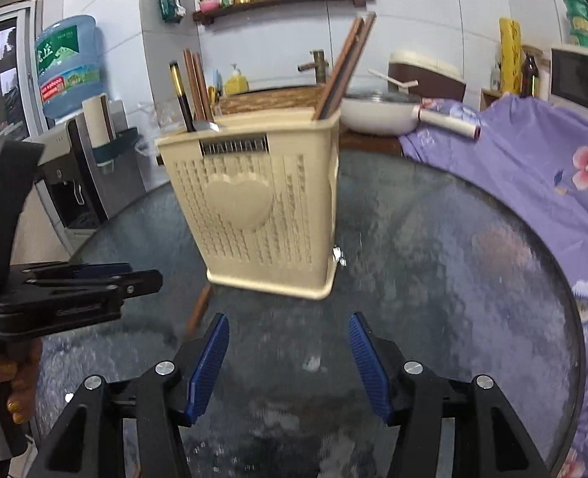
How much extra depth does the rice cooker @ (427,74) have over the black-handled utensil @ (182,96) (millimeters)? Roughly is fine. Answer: 460
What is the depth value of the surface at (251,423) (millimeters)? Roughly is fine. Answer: 148
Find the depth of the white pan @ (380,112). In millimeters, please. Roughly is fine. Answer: 616
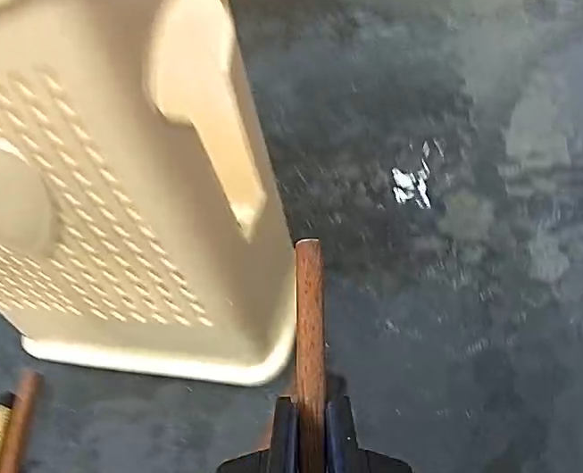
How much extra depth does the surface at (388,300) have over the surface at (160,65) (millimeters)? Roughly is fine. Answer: 93
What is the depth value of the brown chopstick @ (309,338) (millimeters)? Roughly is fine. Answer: 130
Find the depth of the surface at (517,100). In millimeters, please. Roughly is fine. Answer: 285
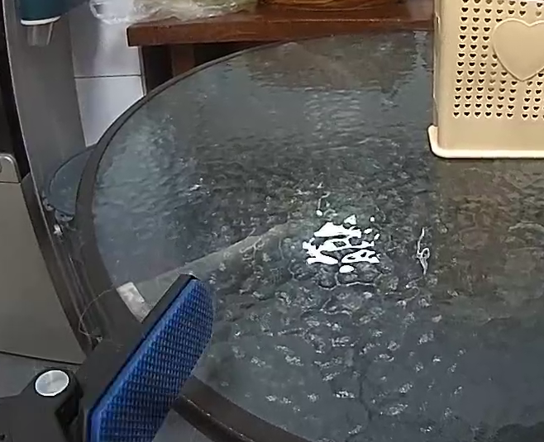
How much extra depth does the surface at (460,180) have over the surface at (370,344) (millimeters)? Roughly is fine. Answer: 121
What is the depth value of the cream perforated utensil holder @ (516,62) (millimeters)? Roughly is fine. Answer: 338
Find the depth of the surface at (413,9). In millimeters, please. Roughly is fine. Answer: 904
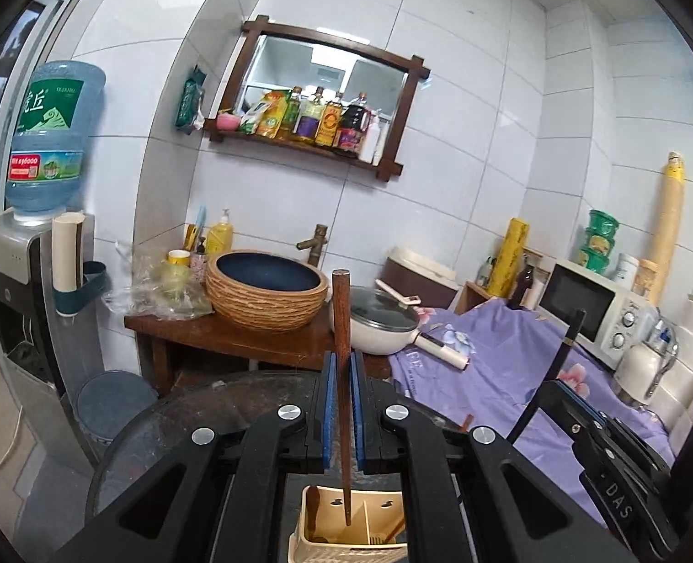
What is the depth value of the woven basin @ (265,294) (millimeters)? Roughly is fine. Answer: 682
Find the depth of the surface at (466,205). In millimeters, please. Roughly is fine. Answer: 1156
